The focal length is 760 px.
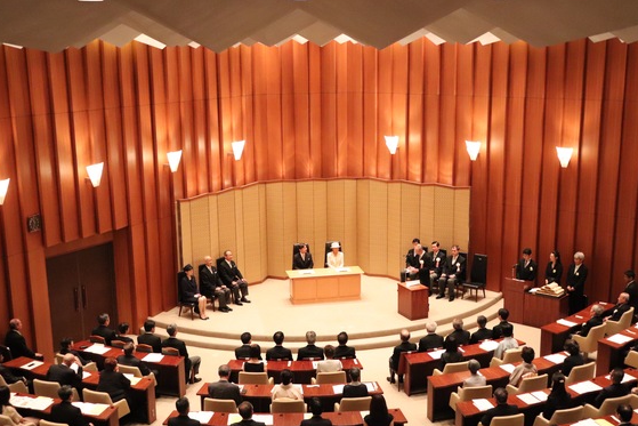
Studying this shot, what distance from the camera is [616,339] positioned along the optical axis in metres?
12.5

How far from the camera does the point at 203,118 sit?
644 inches

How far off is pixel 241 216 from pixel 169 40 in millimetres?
4771

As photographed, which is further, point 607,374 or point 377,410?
point 607,374

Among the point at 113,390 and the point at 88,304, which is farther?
the point at 88,304

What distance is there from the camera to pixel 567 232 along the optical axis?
52.1 feet

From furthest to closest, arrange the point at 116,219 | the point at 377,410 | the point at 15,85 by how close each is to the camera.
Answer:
the point at 116,219 → the point at 15,85 → the point at 377,410

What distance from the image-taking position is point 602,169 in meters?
15.3

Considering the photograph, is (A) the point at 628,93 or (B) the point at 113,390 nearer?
(B) the point at 113,390

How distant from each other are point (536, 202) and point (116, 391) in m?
9.65

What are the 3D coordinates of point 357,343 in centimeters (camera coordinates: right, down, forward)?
(74, 248, 1438)

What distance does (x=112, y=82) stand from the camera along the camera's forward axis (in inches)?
560

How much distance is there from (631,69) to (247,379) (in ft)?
31.0

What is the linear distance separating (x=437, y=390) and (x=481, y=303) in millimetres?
5269

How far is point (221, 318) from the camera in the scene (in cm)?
1554

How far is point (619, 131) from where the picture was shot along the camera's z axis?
14910 mm

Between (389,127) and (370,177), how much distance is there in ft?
4.24

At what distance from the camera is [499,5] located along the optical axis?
10803 millimetres

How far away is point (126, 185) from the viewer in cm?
1477

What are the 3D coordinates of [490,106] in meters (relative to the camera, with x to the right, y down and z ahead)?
(3.73, -2.31, 16.45)

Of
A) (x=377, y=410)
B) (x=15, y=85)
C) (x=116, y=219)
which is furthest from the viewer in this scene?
(x=116, y=219)

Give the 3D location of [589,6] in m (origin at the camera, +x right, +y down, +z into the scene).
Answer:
(3.47, -2.65, 9.69)

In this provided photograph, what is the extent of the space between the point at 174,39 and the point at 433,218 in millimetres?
7032
